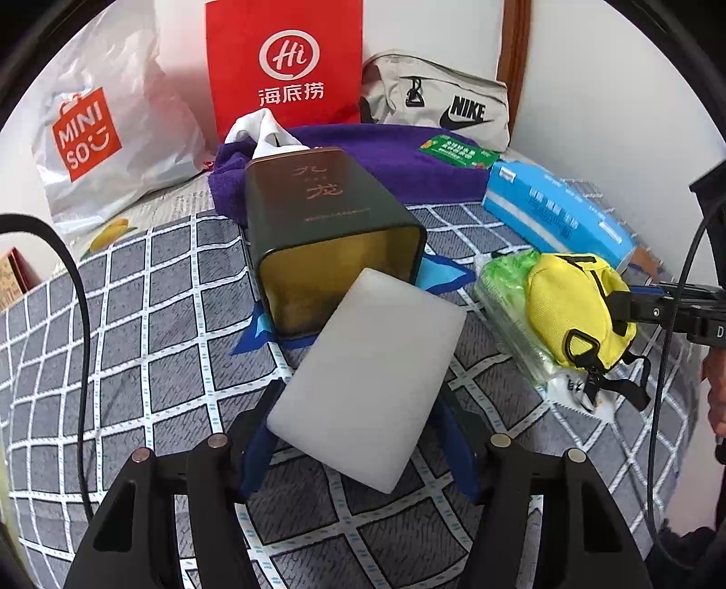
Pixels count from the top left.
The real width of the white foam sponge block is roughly 49 millimeters.
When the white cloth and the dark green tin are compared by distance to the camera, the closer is the dark green tin.
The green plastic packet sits 137 millimeters from the camera.
